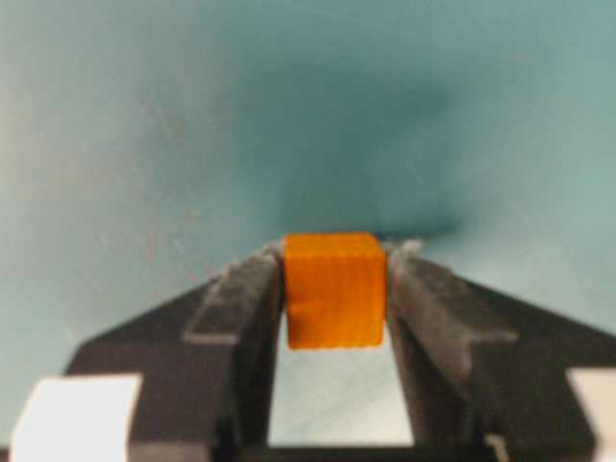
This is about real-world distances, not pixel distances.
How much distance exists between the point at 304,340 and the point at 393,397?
4.6 centimetres

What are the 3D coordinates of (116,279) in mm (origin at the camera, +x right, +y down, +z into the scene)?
(-51, 11, 172)

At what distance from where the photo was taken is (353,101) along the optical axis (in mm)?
168

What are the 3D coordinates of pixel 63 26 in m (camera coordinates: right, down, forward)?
(-0.061, -0.054, 0.157)

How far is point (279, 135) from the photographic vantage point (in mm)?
168

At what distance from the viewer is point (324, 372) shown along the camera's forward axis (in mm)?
185

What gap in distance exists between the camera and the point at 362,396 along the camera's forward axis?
0.188 metres

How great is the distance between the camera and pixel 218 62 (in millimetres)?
162

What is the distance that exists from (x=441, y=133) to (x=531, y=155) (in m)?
0.028

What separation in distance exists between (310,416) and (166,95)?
0.101 meters

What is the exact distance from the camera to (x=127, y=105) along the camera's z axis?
0.162 meters

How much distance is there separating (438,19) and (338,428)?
0.395 feet

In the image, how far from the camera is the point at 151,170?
16.6 cm

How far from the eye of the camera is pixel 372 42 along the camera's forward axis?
164 millimetres
